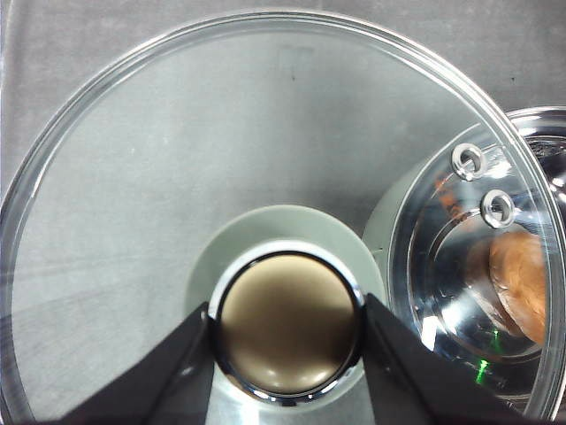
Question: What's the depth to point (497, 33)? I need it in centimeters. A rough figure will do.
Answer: 45

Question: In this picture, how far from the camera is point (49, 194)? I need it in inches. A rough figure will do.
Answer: 17

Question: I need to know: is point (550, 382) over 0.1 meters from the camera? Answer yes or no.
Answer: Yes.

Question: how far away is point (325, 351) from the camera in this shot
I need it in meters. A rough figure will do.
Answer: 0.11

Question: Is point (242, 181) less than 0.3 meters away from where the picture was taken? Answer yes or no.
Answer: No.

